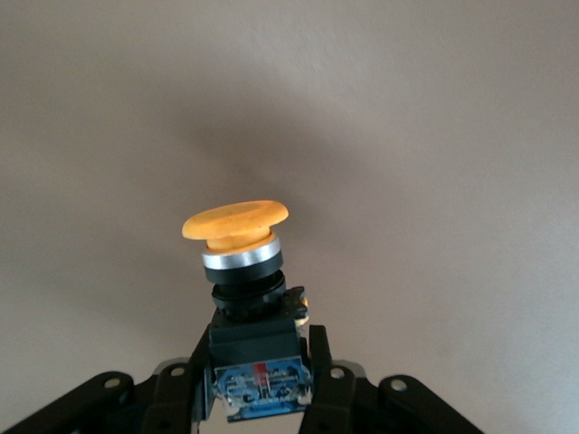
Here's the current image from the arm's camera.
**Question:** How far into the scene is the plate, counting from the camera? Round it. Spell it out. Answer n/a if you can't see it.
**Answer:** n/a

**Question:** Give the depth of pixel 338,390 relative to the camera. Round it. Spell it out.
**Answer:** Eleven centimetres.

**Question:** How far is pixel 452,307 from where the picture was taken? Round it. Spell it out.
**Answer:** Thirty-seven centimetres.

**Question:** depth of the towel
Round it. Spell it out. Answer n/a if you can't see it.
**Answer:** n/a

